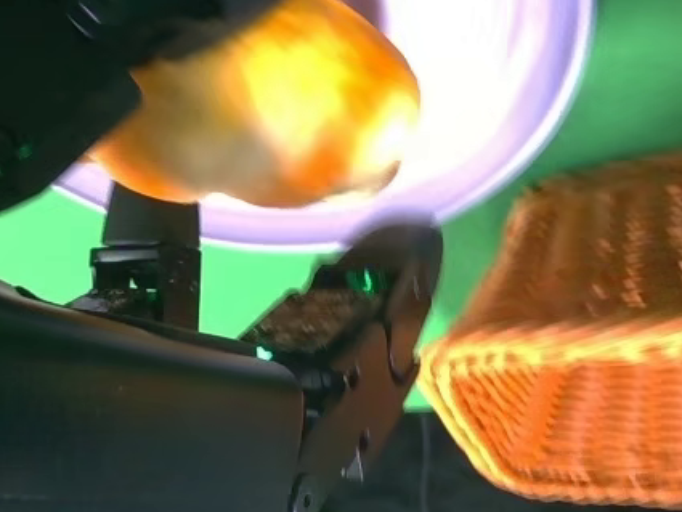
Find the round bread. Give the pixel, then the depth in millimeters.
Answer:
[270,100], 108 millimeters

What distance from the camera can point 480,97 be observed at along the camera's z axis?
0.20 metres

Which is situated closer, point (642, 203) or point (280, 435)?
point (280, 435)

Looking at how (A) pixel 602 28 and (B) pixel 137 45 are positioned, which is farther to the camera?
(A) pixel 602 28

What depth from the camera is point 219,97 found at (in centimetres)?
10.5

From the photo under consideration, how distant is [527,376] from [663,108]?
166mm

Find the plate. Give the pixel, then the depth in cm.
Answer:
(493, 31), 18.2 cm

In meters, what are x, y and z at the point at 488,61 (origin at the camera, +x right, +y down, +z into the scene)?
(0.045, -0.060, 0.191)

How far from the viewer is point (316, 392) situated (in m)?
0.09

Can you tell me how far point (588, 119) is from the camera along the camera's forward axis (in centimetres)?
22.0

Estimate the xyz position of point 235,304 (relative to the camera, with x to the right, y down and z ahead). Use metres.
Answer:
(-0.062, 0.028, 0.363)

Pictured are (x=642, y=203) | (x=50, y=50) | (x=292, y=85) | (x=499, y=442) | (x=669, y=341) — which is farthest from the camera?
(x=499, y=442)

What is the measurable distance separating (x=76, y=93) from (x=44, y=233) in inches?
10.85

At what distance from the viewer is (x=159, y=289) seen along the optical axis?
0.12 metres

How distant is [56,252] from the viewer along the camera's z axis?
13.05 inches

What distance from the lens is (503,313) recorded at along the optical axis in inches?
8.24

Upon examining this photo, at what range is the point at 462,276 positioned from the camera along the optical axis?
30.5 cm

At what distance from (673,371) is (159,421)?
31.5cm

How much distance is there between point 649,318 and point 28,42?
0.17 m
